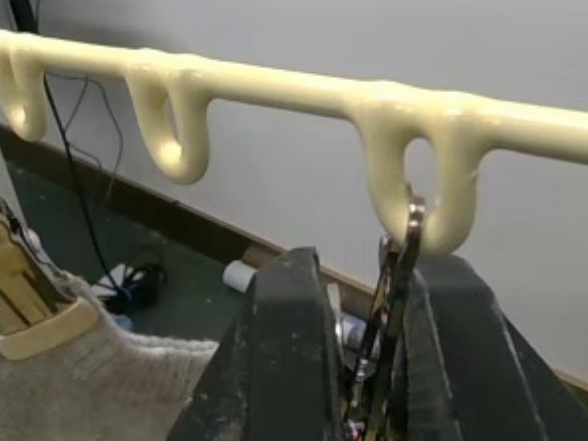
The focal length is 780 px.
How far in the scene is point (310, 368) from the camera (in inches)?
2.85

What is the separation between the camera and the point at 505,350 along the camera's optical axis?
0.248 feet

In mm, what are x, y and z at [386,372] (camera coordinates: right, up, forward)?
(11, -18, 92)

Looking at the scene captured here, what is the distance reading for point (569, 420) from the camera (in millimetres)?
70

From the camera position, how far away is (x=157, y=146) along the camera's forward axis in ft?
0.346

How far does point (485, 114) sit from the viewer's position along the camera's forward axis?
0.263ft

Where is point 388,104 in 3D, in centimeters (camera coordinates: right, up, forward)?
(1.1, 1.3, 8.7)

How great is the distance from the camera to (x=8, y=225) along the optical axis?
13.6cm

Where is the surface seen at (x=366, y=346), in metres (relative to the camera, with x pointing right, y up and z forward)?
(0.009, -0.015, 0.093)

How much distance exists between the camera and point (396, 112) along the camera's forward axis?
0.282 feet

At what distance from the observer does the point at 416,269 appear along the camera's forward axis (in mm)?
87

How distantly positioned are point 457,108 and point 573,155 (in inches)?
0.51

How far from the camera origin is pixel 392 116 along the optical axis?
0.086 metres
